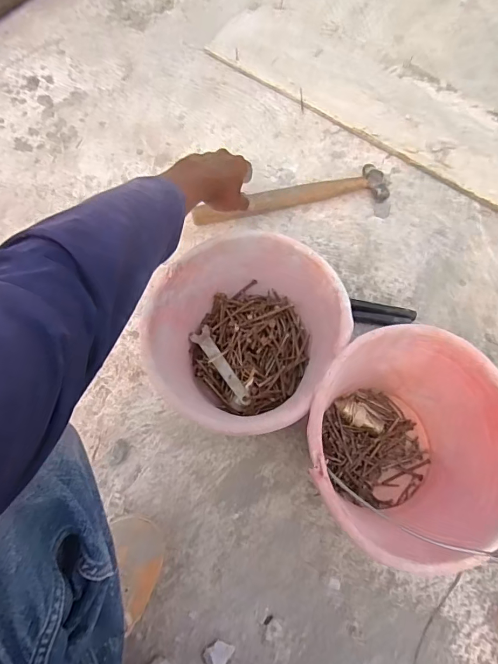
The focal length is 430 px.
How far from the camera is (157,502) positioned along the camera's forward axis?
1.919 ft

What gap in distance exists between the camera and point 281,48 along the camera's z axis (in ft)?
2.77

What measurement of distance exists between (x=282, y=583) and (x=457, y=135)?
0.78 meters

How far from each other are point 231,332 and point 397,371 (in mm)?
233

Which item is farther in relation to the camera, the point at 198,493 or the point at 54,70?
the point at 54,70

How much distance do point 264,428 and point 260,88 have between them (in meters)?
0.68

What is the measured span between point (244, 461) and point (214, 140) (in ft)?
1.86

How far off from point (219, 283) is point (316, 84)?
0.48 m

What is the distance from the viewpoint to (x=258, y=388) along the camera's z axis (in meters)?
0.59

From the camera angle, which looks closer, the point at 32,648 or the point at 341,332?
the point at 32,648

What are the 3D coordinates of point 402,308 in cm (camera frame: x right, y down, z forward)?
(23.7, -3.7, 66.9)

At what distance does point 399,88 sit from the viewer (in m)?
0.81

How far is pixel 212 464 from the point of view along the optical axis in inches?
23.76

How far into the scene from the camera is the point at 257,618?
1.785ft

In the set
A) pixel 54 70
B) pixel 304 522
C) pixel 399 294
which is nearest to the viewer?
pixel 304 522

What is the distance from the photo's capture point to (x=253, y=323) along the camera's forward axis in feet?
2.00

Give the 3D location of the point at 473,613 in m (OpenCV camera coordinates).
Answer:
(0.283, 0.355, 0.547)

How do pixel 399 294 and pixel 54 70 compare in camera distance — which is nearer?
pixel 399 294

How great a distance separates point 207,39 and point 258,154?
309mm

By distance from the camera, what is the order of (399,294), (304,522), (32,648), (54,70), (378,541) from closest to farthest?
(32,648) → (378,541) → (304,522) → (399,294) → (54,70)

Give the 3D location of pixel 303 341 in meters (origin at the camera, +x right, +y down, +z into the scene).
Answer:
(0.077, 0.014, 0.613)

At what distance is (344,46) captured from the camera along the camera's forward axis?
842 millimetres

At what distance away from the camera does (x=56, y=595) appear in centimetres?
24.9
